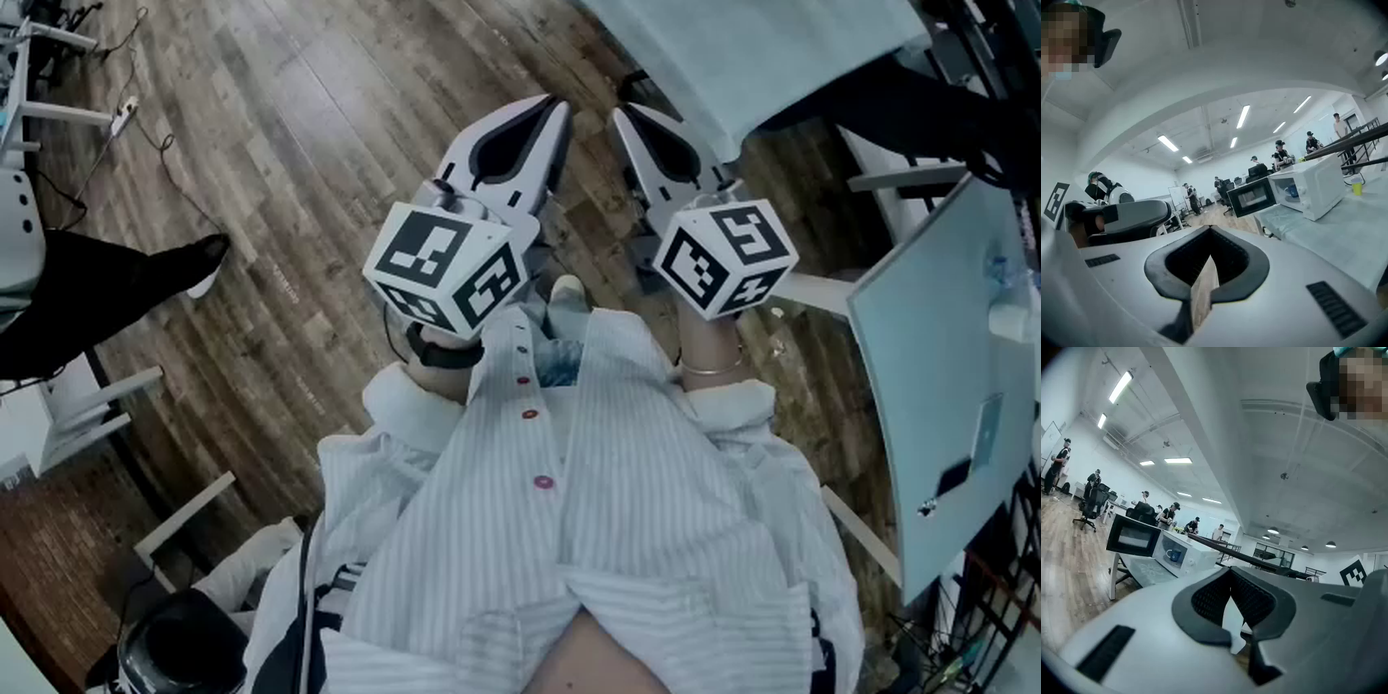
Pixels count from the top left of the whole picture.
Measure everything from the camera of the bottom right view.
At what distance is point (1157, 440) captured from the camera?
2.906 meters

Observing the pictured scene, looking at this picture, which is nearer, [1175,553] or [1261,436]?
[1175,553]

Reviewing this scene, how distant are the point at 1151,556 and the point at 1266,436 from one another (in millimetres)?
2796

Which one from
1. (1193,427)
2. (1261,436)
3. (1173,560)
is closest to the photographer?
(1173,560)

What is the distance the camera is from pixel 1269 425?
1.394 meters

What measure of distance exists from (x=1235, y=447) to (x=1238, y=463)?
1.284ft

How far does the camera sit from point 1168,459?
2.899m

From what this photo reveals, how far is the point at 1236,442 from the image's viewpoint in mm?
1590

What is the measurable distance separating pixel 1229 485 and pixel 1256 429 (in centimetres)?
141.4

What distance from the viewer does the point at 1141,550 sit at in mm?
658

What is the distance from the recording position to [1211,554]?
678 mm

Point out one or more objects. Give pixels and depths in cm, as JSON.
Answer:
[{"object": "white microwave", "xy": [1193, 555], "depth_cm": 57.2}, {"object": "pale-covered table", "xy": [1148, 574], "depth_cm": 51.5}]

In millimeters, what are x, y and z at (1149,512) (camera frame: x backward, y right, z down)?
(-1503, -1030, -117)

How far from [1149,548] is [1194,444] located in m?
3.282

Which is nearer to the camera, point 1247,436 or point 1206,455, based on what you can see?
point 1206,455

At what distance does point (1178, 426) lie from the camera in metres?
2.186

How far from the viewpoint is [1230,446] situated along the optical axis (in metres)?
1.488

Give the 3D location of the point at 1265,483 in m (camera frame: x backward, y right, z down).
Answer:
(-2.884, 1.620, -1.211)
